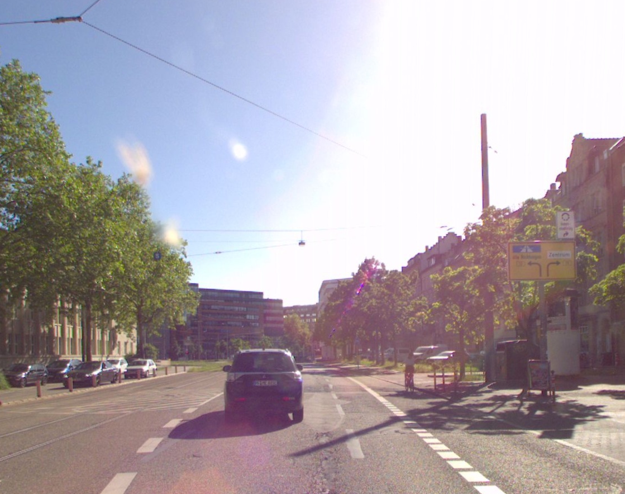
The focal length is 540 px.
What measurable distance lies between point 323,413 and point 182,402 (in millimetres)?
6332

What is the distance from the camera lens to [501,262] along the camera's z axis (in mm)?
21531

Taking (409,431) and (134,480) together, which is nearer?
(134,480)

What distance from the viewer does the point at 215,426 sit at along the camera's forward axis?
439 inches

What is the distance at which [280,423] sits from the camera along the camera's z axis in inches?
450

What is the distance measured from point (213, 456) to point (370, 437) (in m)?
2.93

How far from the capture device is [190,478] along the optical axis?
6421 millimetres

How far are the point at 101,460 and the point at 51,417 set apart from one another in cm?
793

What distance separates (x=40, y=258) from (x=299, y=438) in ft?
83.8

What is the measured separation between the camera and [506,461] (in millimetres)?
6936

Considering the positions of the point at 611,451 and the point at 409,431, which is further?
the point at 409,431

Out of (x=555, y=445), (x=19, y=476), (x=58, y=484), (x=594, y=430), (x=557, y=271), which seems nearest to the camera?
(x=58, y=484)

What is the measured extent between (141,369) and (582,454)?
3760cm

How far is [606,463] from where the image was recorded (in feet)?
21.9

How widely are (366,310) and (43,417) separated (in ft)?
116

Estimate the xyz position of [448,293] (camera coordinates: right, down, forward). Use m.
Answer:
(6.55, 2.24, 25.86)

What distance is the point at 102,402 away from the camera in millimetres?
18881

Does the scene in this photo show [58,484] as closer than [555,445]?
Yes

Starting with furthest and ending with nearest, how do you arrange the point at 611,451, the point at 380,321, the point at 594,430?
the point at 380,321 → the point at 594,430 → the point at 611,451

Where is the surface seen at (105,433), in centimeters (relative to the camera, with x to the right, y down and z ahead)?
(-422, 374, 1059)

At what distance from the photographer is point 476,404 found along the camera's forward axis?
613 inches

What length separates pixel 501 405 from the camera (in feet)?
48.1

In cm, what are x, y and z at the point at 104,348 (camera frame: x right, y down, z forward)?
(-2926, 1427, 7548)
